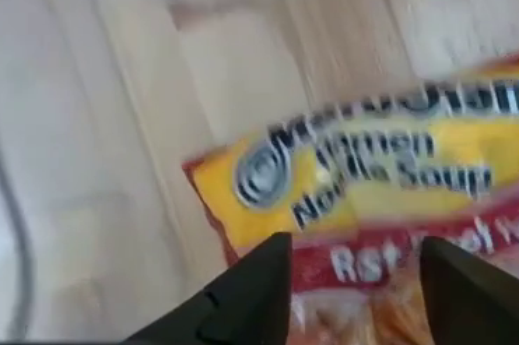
Question: quick check: the ramen noodle soup packet @ column 470, row 161 left or right of the tool tip
Return JSON.
Answer: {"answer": "right"}

Question: Along the approach vector, what's the offset from the TCP to the ramen noodle soup packet @ column 470, row 161 (meters)? Return JSON.
Answer: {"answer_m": 0.026}

